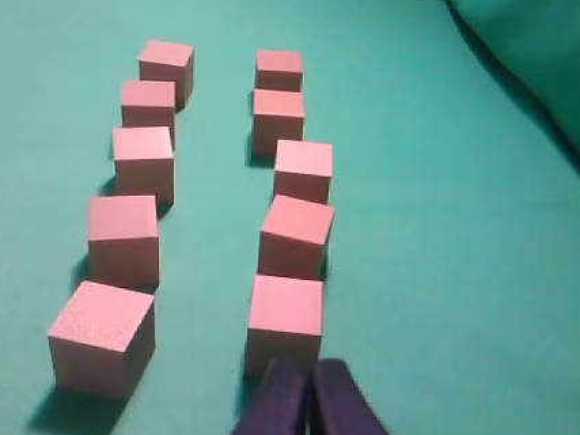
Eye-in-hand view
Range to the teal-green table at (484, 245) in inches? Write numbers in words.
fourteen inches
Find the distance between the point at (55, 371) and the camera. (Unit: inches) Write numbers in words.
ten inches
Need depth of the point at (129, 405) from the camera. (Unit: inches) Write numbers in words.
ten inches
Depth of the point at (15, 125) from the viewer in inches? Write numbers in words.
sixteen inches
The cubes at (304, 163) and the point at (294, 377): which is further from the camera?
the cubes at (304, 163)
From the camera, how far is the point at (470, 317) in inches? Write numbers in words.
thirteen inches
